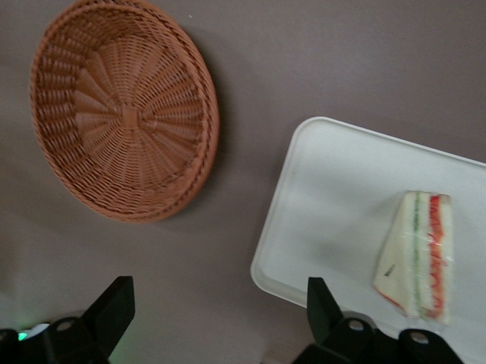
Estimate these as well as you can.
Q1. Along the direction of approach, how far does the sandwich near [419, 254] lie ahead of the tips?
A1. About 0.147 metres

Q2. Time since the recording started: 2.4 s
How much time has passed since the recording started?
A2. 2.4 s

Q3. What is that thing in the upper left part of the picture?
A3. A woven basket

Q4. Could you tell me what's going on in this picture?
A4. A woven brown basket and a white tray holding a wedge-shaped sandwich sit on a greyish surface, with black gripper fingers showing at the bottom edge.

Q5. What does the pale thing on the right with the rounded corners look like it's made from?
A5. It looks like it's made of smooth white plastic.

